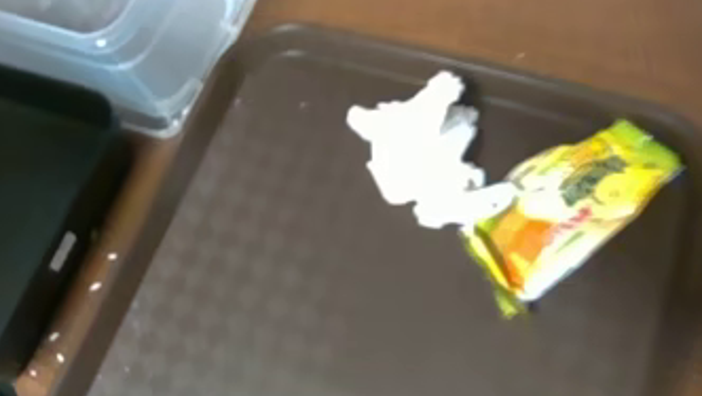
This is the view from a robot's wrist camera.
camera depth of the spot at (495, 386):
0.343 metres
the spot at (519, 100) camera depth:
0.398 metres
the spot at (432, 210) camera range:
0.368 metres
more distant of the spot at (373, 270) / the spot at (354, 1):
The spot at (354, 1)
the spot at (426, 157) → the spot at (639, 60) length:
0.147 metres
the spot at (426, 157) depth:
0.367 metres
the spot at (639, 60) depth:
0.402 metres
